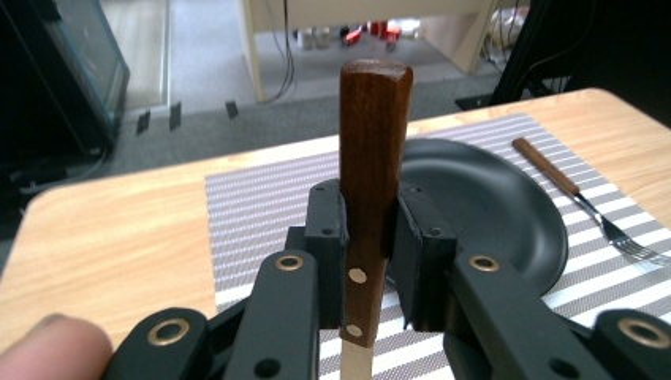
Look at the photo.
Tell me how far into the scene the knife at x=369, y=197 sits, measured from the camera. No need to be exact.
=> 90 mm
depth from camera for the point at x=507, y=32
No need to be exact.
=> 2018 mm
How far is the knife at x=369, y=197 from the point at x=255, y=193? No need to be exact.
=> 302 mm
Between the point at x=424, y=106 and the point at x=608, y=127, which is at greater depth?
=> the point at x=424, y=106
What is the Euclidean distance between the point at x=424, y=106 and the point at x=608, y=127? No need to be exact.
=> 1277 mm
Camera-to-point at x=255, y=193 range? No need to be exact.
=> 377 mm
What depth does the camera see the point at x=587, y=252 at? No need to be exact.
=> 332 mm
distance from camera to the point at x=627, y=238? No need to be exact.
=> 344 mm
